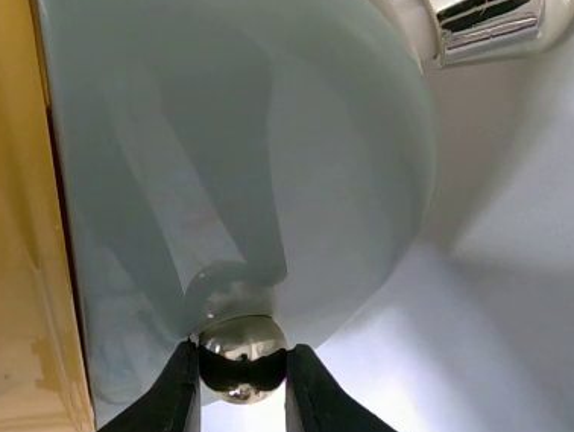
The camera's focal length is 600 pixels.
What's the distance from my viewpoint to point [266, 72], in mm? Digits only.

88

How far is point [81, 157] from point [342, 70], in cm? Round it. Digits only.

4

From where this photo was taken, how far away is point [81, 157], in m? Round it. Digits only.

0.09

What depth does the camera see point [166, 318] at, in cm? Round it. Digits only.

13

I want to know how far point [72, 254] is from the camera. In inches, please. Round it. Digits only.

4

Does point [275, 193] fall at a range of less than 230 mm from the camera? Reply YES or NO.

YES

